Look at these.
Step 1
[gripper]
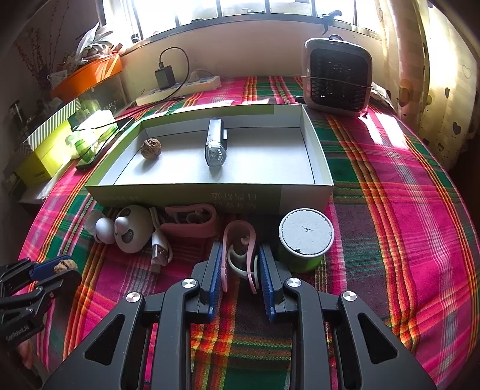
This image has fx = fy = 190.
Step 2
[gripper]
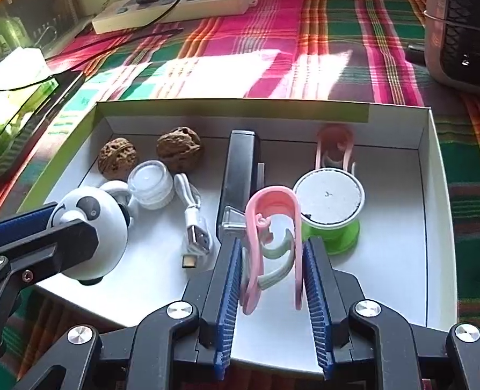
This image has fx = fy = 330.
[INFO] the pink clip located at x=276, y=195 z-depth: 13.1 cm
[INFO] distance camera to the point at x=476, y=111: 20.2 cm
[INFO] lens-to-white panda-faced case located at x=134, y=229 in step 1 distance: 13.4 cm
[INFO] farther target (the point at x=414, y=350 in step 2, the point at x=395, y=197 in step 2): the point at x=395, y=197 in step 2
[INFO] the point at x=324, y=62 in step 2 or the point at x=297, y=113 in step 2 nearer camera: the point at x=297, y=113 in step 2
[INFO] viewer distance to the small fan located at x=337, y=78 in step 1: 20.7 cm
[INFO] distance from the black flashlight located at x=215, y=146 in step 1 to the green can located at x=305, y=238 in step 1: 12.4 cm
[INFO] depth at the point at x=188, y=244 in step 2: 17.3 cm
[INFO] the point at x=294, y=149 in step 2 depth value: 21.1 cm
